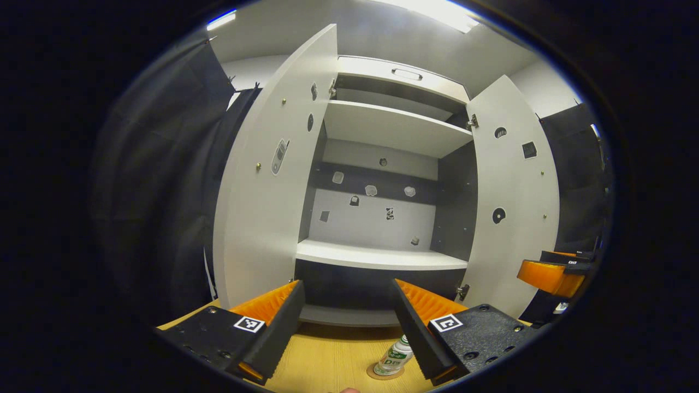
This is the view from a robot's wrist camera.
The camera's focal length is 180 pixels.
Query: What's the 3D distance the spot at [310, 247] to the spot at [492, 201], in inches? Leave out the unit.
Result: 19.5
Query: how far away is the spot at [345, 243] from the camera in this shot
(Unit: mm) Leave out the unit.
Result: 614
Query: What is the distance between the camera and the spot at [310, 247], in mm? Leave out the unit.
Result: 443
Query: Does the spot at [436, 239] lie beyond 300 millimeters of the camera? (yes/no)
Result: yes
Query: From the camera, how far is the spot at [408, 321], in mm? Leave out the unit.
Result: 82
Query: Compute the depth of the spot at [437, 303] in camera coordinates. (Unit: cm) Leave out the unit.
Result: 9.1
